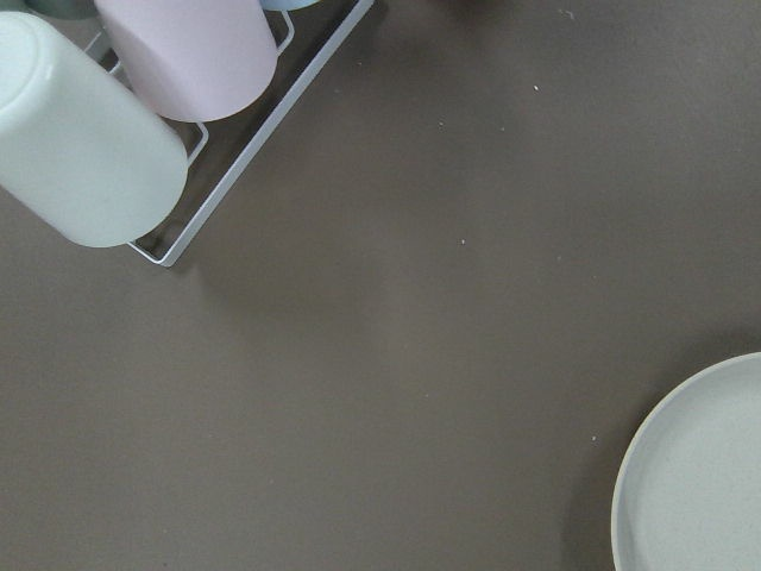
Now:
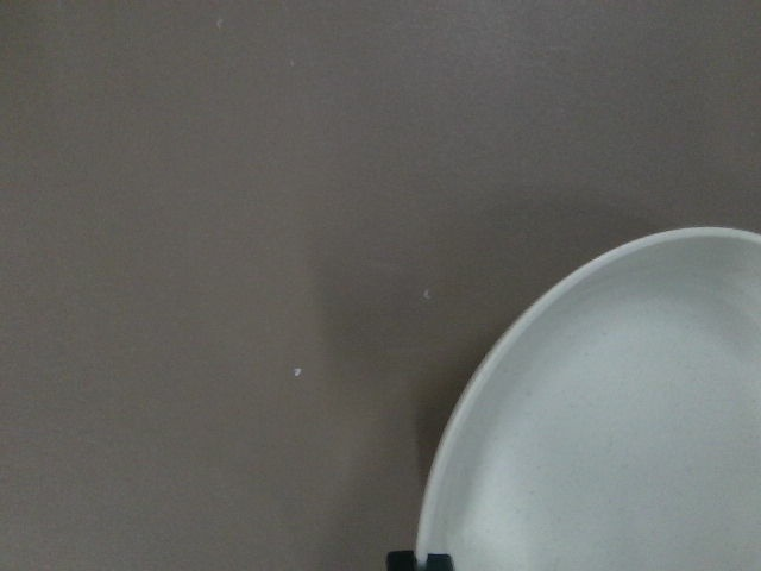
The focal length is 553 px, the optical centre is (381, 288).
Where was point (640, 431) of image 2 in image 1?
out of view
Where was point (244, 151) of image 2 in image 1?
[574, 320]
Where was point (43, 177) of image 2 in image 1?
[483, 329]
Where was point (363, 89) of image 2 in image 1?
[637, 291]
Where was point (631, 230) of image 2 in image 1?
out of view
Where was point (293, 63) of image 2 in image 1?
[601, 277]
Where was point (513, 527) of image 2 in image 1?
[719, 545]
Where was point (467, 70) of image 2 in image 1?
[697, 281]
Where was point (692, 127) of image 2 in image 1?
out of view
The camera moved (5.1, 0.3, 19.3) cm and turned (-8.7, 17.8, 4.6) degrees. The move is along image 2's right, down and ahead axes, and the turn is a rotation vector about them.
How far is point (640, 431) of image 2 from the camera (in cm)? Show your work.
In image 1: out of view, so can't triangulate
Estimated depth ~ 19.7 cm
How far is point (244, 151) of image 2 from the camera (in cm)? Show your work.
In image 1: (574, 320)
Lens distortion: small
With the camera's turn undone = (574, 320) rotated by (8.7, -17.8, -4.6) degrees = (394, 228)
Disparity in x = 394 - 244 = 150 px
Pixels from centre = 394 - 381 = 13 px
Depth = (focal length * move right - pixels from centre * move ahead) / disparity = (553 * 5.1 - 13 * 19.3) / 150 = (2820.3 - 250.9) / 150 = 2569.4 / 150 = 17.1 cm
